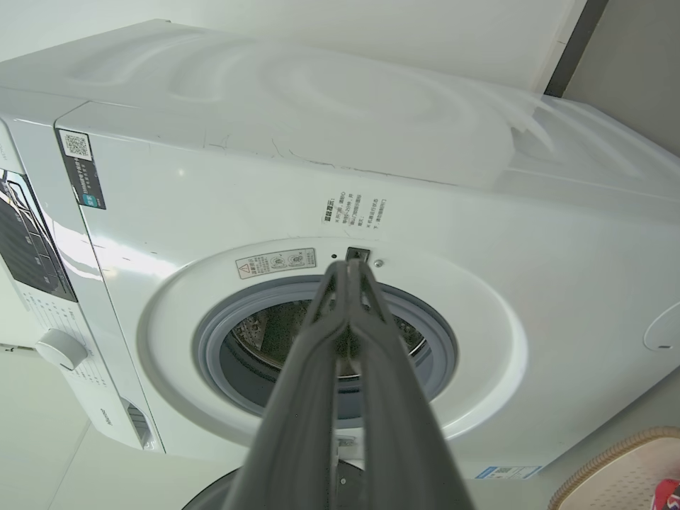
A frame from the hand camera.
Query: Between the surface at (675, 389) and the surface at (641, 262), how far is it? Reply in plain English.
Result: Around 28.5cm.
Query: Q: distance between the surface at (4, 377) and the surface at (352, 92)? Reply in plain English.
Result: Somewhere around 148.8cm.
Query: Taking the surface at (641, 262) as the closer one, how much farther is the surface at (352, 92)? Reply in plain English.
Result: by 11.7cm
